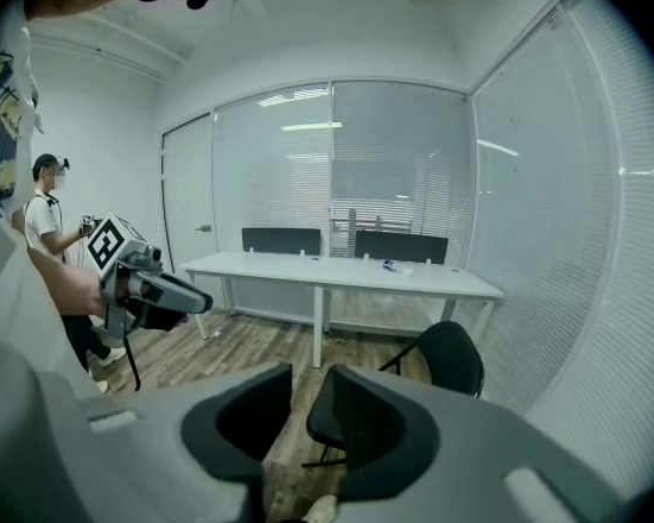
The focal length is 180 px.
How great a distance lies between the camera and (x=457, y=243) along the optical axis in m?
1.403

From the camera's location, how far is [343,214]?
1.515m

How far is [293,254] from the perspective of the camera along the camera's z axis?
1.632 metres

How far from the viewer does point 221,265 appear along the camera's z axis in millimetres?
1257

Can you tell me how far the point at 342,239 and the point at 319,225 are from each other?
23.4 cm

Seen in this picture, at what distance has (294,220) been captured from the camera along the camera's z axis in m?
1.588

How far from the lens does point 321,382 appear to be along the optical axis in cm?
111.3

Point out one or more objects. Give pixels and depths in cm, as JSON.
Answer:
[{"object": "chair", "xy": [450, 355], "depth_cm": 47.1}]

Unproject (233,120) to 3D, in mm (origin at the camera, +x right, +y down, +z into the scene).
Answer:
(-922, -1474, 1446)

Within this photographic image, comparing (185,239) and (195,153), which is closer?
(195,153)

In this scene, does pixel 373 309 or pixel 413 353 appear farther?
pixel 373 309

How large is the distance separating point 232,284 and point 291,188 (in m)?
1.234

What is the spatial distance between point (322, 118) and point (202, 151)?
1.355 metres

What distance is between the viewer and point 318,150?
142.2cm

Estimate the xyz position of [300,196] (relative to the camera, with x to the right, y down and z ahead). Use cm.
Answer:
(-22.5, -57.7, 153.7)

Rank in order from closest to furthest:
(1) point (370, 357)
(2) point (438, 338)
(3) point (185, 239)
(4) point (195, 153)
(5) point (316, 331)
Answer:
(2) point (438, 338), (5) point (316, 331), (1) point (370, 357), (4) point (195, 153), (3) point (185, 239)

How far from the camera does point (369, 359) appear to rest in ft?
4.433

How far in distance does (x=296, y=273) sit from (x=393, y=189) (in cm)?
104.3
